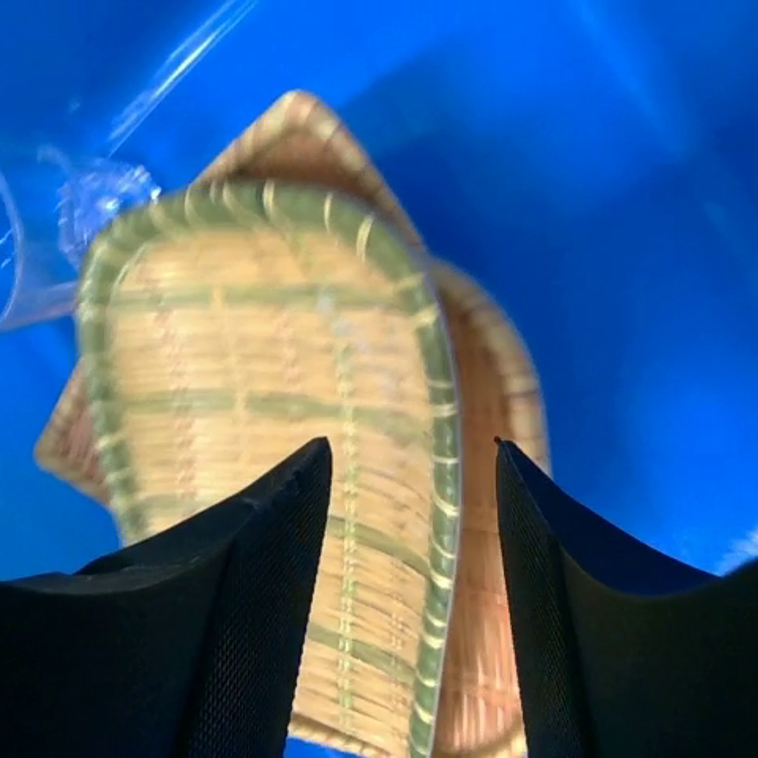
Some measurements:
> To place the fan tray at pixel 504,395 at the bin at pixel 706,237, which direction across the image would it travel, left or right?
right
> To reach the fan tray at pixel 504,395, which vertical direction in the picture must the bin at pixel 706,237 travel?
down
